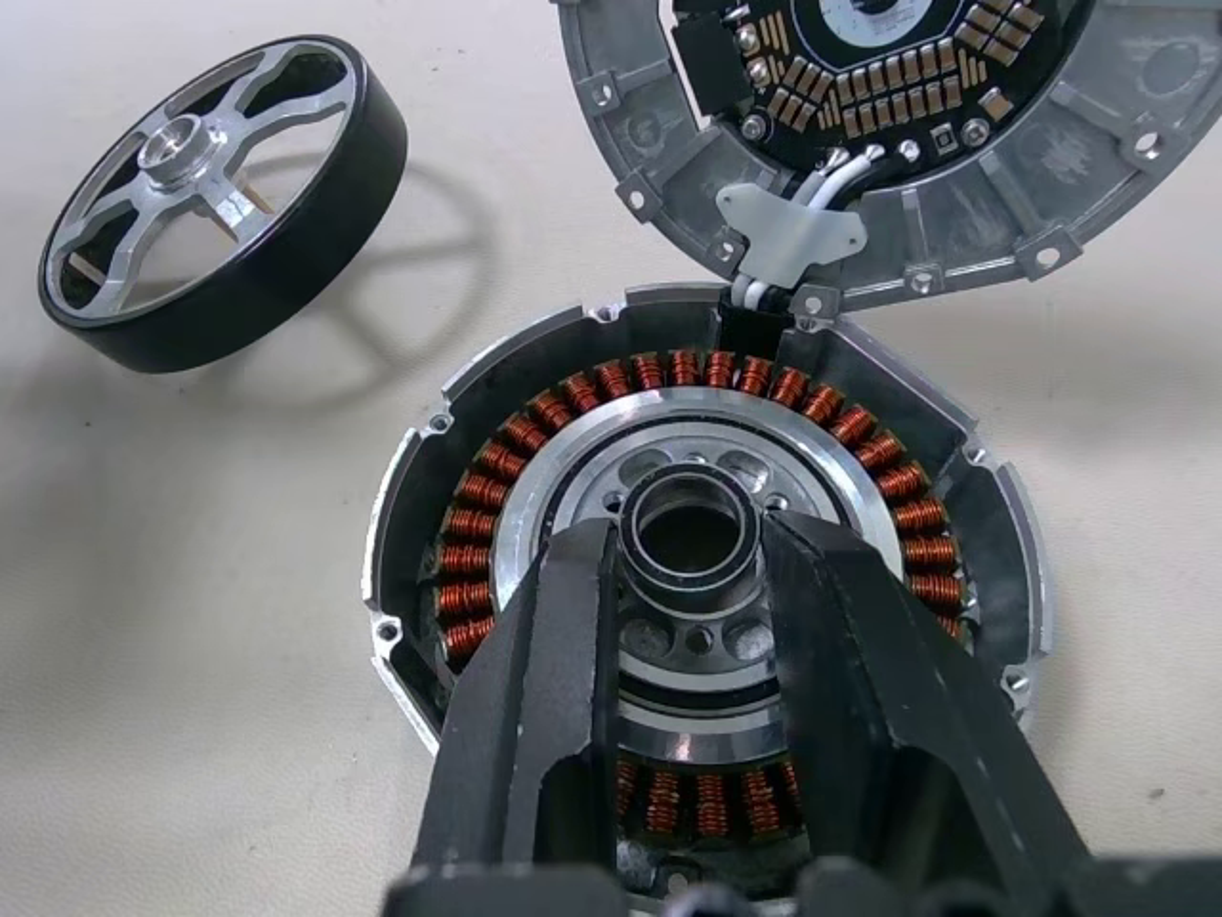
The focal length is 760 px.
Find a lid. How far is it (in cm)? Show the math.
Position in the image: (1012, 123)
Edges: (604, 155), (1184, 155)
Apparent size = 1184 - 604 = 580 px
Real size ~ 7.8 cm
Distance = focal length * real size / apparent size = 760 * 7.8 / 580 = 10.2 cm
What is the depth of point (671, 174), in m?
0.118
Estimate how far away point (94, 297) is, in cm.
14.7
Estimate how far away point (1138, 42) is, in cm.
9.1
